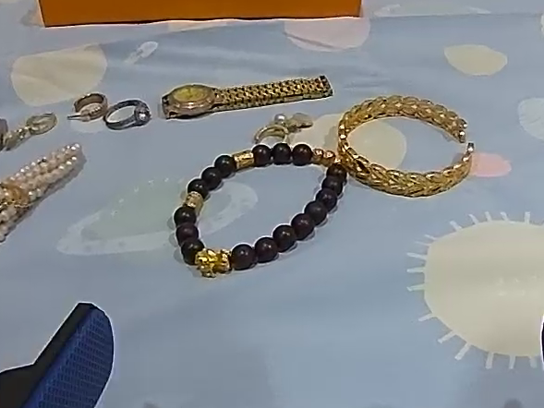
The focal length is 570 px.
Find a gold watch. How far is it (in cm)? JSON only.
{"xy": [246, 96], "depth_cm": 26.5}
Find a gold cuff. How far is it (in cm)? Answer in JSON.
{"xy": [405, 150], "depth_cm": 23.7}
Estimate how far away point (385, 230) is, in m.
0.200
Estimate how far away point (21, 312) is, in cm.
16.7
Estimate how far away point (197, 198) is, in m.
0.206
